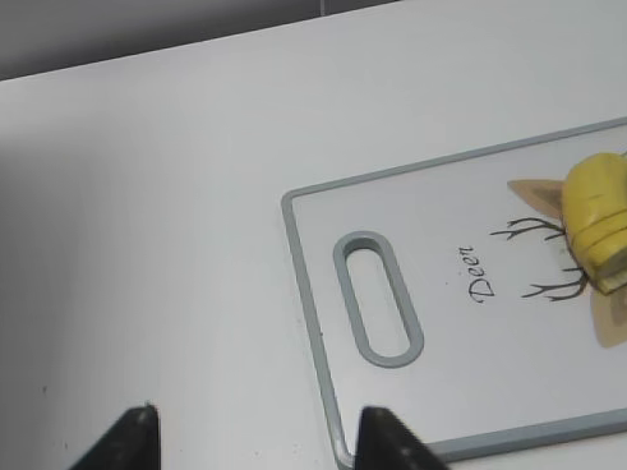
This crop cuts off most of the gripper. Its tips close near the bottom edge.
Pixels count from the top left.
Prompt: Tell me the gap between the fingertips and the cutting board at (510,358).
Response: Around 28.0 cm, I'd say.

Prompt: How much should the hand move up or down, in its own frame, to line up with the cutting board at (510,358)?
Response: You'd move 9.0 cm down.

